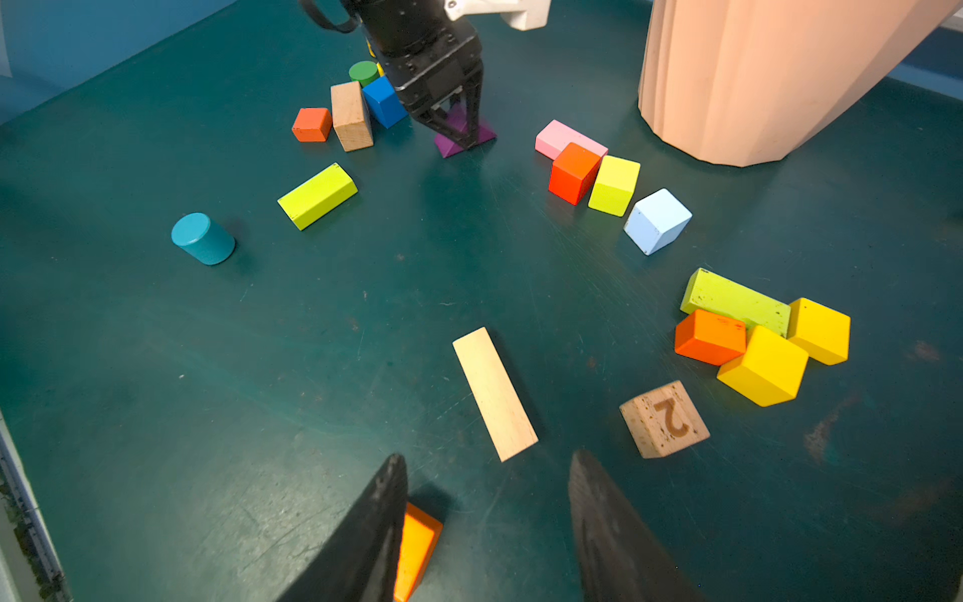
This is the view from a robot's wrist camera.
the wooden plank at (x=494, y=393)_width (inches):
1.0
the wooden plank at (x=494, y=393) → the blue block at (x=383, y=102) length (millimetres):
282
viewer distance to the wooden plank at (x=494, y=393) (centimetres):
21.5
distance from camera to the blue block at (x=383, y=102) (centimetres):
33.5
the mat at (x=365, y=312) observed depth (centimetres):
26.1
